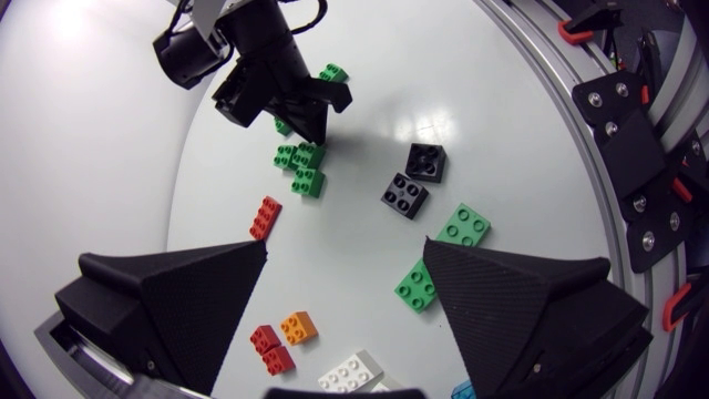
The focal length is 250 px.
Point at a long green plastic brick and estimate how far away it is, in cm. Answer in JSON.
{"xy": [306, 186], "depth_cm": 29.4}
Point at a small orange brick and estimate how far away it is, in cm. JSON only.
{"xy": [299, 330], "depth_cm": 23.5}
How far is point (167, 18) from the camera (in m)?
0.730
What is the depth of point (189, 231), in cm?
50.4
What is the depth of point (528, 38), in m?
0.168
